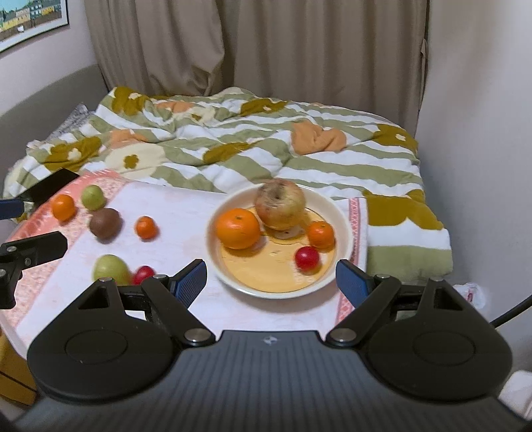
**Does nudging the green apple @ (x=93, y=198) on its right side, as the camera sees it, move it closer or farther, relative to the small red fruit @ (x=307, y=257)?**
Farther

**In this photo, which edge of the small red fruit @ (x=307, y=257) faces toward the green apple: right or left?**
Left

